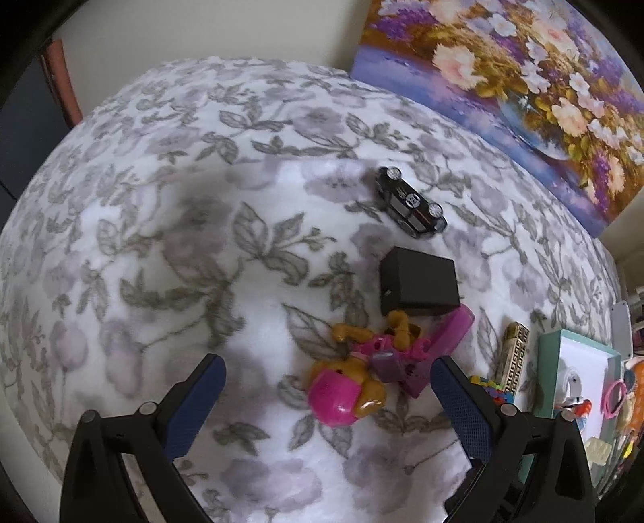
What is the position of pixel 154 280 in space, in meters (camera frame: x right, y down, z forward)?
(-0.128, -0.002, 0.153)

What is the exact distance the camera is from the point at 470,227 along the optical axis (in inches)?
8.20

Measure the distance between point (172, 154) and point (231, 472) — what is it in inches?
11.39

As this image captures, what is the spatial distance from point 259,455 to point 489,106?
49.3 centimetres

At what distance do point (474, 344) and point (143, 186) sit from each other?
0.330m

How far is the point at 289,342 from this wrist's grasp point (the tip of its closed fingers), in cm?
3.3

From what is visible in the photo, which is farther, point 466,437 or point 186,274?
point 186,274

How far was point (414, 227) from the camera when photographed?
0.179 m

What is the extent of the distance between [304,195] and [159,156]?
6.83 inches

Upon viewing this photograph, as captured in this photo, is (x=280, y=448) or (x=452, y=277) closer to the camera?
(x=280, y=448)

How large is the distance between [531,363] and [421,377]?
0.468 feet

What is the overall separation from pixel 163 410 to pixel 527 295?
0.298 meters

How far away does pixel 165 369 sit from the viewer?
0.134 m

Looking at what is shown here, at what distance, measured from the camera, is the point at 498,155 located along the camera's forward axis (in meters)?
0.279

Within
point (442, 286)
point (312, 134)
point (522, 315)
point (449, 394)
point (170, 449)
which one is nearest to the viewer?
point (170, 449)

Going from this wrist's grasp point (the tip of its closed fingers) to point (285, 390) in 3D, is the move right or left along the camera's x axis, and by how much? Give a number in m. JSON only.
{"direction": "left", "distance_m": 0.025}

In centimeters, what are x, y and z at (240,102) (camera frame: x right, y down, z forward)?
(-11.0, -23.1, 24.0)

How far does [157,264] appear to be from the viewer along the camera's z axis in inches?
6.18

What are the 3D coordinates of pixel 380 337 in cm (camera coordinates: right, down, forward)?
(3.2, 3.1, 13.8)

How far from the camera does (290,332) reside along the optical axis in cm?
15.7

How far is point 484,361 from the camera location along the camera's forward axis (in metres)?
0.166

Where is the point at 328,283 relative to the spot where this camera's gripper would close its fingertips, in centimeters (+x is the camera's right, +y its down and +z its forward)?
(0.2, -3.5, 4.2)

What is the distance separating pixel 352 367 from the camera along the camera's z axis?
12.8 cm

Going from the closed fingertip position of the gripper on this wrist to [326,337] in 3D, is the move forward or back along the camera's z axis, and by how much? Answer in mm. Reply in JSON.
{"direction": "forward", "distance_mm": 28}

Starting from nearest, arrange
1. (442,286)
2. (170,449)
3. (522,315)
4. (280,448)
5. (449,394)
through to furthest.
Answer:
1. (170,449)
2. (449,394)
3. (280,448)
4. (442,286)
5. (522,315)

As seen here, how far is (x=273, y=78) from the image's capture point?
27.2cm

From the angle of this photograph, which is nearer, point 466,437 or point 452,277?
point 466,437
